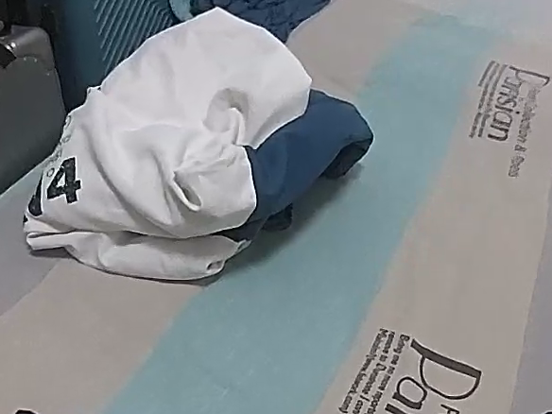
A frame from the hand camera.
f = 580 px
Q: At which pixel can you see the bedsheet, and how far away, in mm?
A: (374, 304), 559 millimetres
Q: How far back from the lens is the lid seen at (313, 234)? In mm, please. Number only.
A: Can't see any lid
